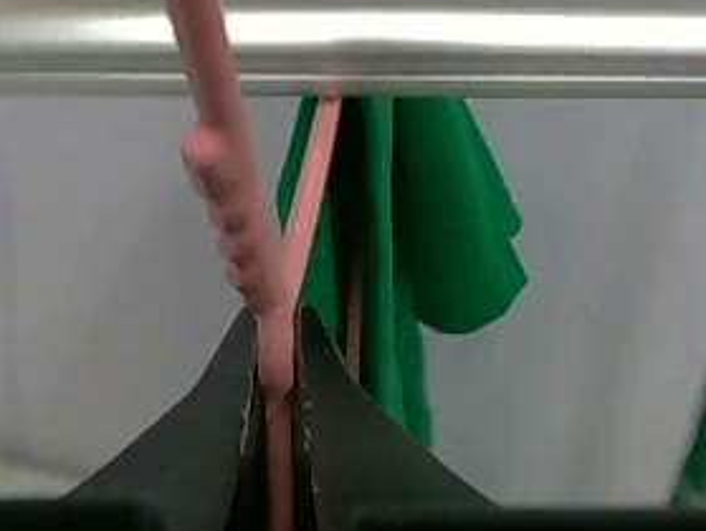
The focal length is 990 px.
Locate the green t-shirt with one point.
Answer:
(398, 183)

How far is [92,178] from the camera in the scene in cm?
52.9

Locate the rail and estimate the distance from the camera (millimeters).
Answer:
[105, 41], 180 millimeters

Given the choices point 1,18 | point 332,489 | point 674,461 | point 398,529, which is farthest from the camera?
point 674,461

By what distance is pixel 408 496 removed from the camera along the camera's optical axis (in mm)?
81

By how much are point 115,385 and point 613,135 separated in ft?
1.211

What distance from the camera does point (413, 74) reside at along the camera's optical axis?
0.600 feet

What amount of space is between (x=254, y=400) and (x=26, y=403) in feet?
2.053

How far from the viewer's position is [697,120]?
0.427 metres

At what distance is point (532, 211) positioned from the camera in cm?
47.7

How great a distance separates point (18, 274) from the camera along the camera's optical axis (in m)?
0.596

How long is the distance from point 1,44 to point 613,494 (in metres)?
0.509

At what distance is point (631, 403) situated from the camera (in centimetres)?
55.0

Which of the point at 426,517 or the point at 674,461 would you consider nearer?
the point at 426,517

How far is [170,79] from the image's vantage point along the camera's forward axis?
0.185m

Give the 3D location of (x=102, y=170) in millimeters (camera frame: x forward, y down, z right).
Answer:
(524, -51, -135)

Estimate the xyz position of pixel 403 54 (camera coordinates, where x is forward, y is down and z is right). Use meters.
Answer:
(0.180, -0.039, 0.009)

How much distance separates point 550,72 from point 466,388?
401 mm
